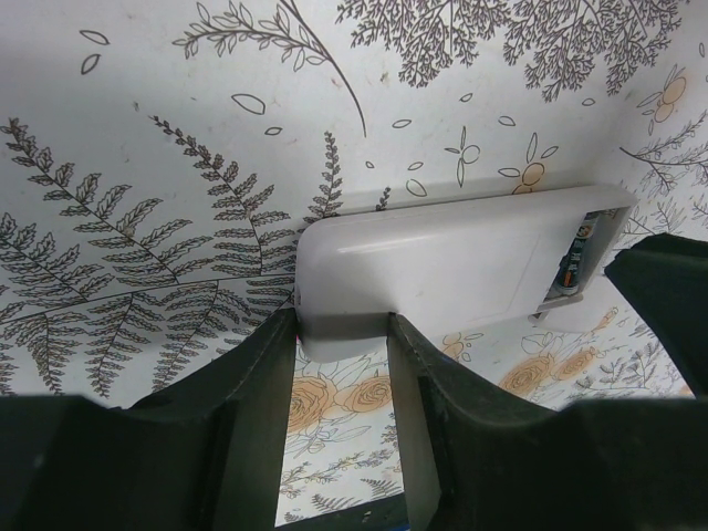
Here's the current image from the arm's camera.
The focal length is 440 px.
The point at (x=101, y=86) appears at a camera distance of 9.2 cm.
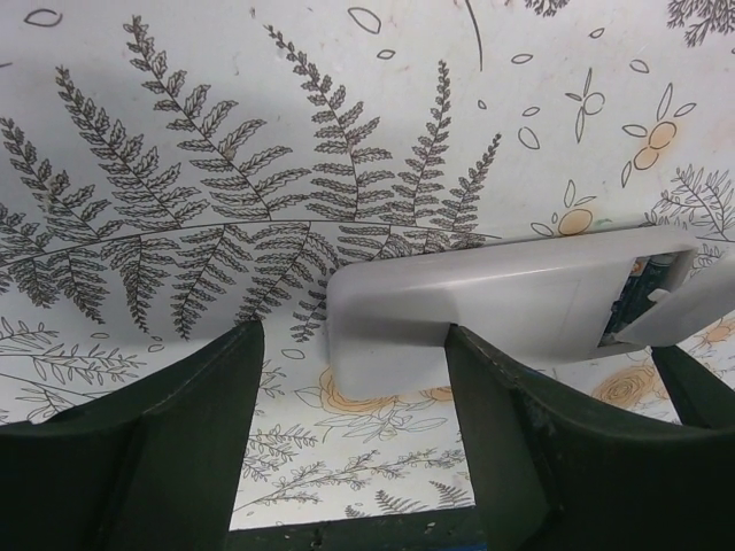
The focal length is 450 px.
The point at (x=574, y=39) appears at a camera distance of 11.8 cm.
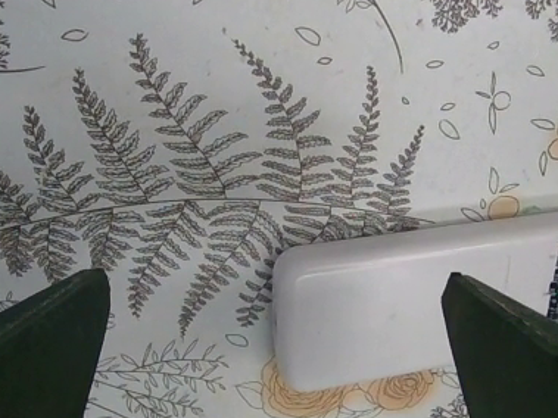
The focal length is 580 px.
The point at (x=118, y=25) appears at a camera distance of 16.3 cm.
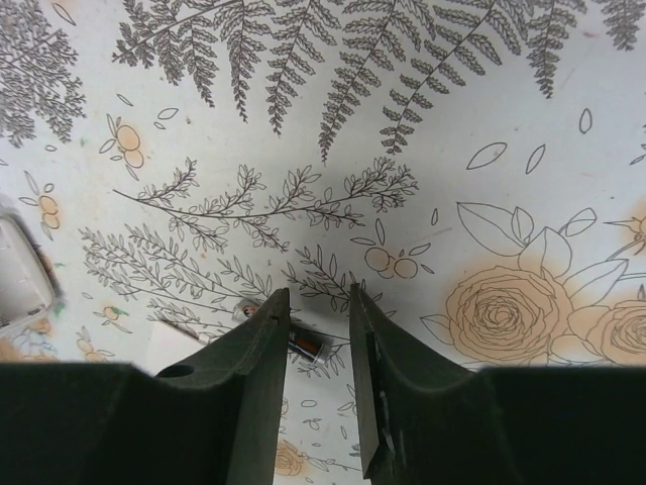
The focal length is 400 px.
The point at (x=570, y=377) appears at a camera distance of 3.4 cm.
